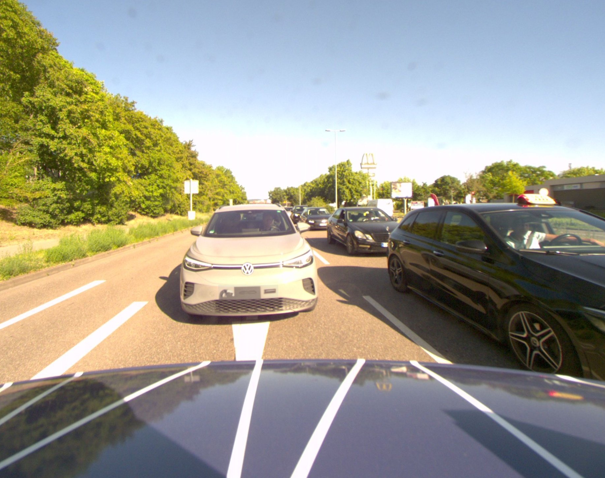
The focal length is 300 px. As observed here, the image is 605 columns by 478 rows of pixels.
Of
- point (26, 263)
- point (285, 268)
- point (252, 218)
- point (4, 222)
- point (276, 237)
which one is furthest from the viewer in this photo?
point (4, 222)

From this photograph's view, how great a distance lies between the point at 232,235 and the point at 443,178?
71709 mm

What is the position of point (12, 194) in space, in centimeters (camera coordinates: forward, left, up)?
(1191, 1336, 200)

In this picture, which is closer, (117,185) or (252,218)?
(252,218)

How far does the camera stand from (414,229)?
5331 mm

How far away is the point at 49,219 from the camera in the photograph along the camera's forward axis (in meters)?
13.1

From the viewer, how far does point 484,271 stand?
11.3 ft

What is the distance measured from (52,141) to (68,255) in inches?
360

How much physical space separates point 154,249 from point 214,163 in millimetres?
67950

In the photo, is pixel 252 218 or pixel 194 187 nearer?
pixel 252 218

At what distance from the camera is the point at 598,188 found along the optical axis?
1679 inches

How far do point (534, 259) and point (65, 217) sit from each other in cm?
1941

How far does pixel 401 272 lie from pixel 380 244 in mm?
3403

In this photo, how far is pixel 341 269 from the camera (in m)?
8.21

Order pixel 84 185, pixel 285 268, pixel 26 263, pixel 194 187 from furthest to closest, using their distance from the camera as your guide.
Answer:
pixel 194 187
pixel 84 185
pixel 26 263
pixel 285 268

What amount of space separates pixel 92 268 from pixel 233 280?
23.5ft

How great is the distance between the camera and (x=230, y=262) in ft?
12.6

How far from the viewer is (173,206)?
35.8 m

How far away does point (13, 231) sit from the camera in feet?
38.2

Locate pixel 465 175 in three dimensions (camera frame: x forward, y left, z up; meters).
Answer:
(40.86, -20.13, 8.28)

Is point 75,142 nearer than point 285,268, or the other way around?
point 285,268

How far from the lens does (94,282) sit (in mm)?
6850

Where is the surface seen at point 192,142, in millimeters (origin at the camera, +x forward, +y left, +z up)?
(41936, 16609, 14391)
